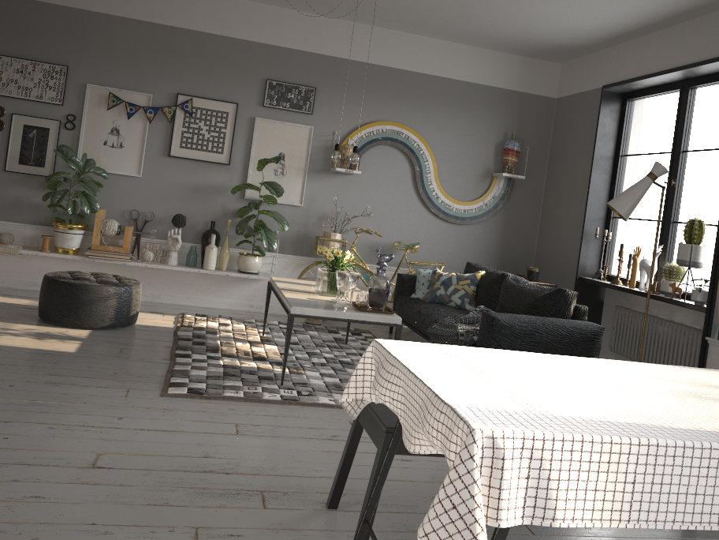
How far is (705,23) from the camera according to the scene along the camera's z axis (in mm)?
5196

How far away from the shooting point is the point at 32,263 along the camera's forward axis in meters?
6.49

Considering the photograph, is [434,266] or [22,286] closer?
[22,286]

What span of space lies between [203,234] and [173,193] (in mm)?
493

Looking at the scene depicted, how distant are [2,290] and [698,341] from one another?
582 centimetres

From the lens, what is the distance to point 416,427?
1675mm

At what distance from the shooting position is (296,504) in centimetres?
279

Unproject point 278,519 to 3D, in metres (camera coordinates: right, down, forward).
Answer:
(-0.29, 0.91, 2.64)

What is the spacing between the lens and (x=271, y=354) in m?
5.17

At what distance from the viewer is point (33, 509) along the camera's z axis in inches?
97.4

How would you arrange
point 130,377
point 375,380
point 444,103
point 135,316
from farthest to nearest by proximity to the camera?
point 444,103, point 135,316, point 130,377, point 375,380

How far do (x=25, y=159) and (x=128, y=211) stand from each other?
3.27 feet

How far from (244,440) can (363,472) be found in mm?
611

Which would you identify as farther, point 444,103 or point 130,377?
point 444,103

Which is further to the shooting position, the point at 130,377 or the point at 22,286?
the point at 22,286

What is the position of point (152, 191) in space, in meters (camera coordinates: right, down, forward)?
(-1.97, -0.75, 6.63)

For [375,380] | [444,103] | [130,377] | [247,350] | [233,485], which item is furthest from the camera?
[444,103]

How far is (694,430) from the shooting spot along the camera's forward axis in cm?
156

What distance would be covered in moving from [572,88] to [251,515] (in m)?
5.85

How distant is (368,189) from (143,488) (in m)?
4.73

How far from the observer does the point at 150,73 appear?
650 centimetres

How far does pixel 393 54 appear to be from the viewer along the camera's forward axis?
6971mm

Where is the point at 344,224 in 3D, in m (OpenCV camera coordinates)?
(-0.16, -0.46, 7.07)
